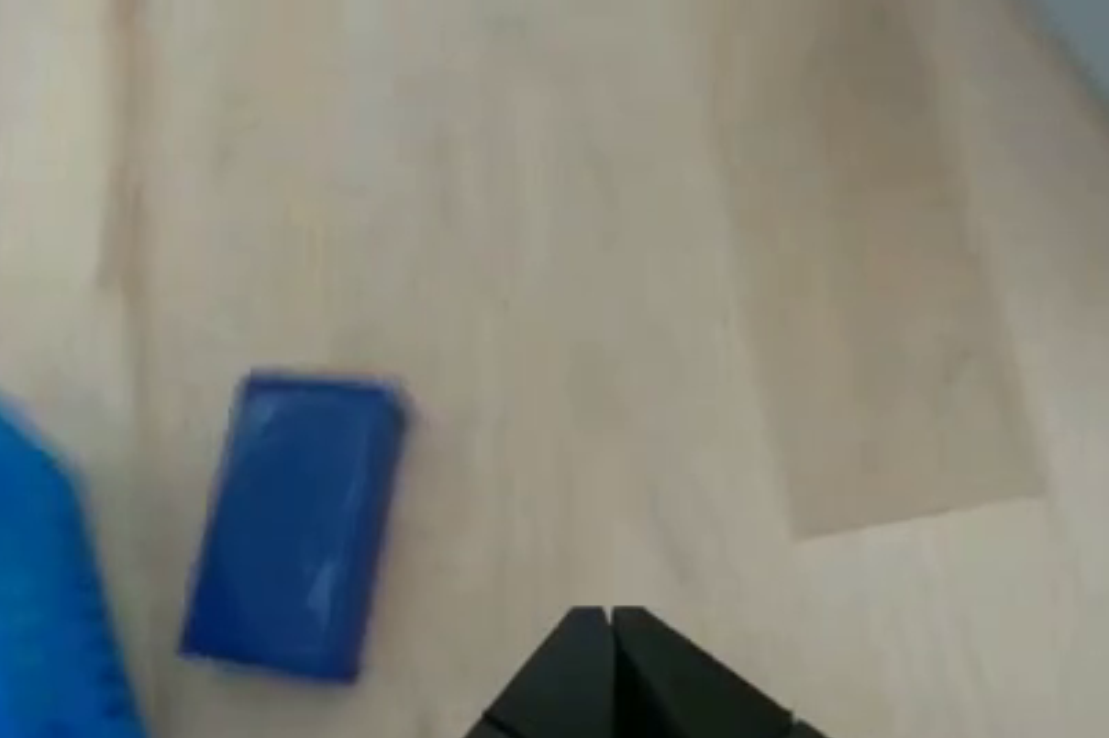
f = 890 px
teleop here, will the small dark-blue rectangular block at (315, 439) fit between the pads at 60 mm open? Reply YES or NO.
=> YES
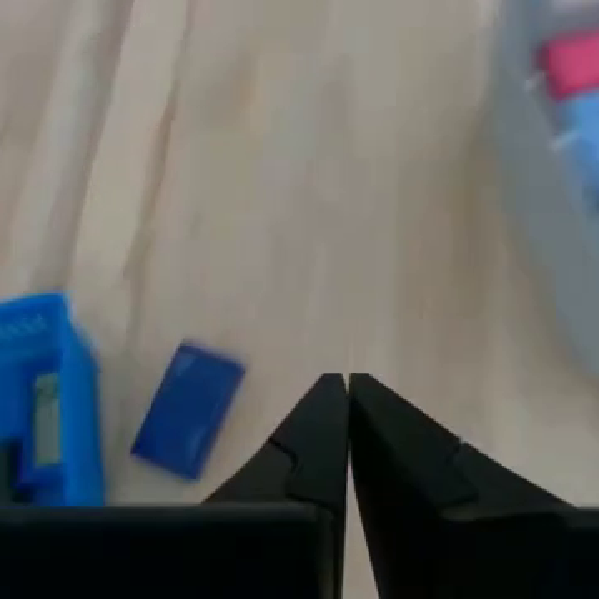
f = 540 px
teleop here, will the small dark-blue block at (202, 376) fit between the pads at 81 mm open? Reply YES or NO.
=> YES
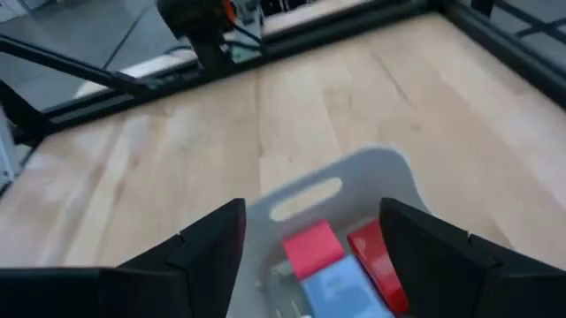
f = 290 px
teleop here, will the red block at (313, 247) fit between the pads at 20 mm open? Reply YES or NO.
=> NO
